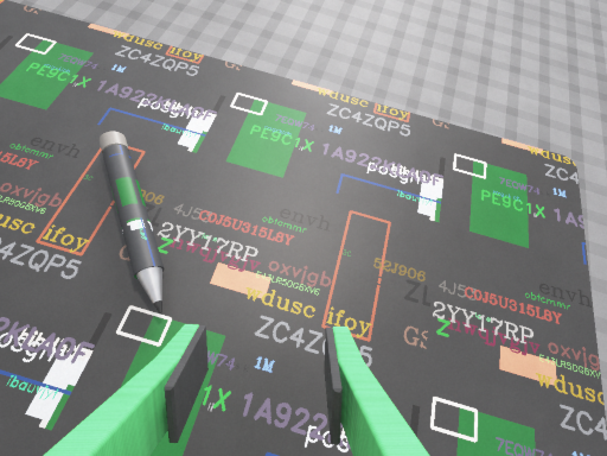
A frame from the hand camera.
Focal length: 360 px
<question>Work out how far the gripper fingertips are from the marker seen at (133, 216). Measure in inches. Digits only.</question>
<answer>5.1</answer>
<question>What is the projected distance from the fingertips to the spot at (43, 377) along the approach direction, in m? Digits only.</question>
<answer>0.056</answer>
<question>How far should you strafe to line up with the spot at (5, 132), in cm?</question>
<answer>left: 17.9</answer>
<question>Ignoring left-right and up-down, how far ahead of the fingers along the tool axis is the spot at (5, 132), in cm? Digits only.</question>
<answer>14.3</answer>
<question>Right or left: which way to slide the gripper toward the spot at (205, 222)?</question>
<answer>left</answer>
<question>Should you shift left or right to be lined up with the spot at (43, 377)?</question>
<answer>left</answer>
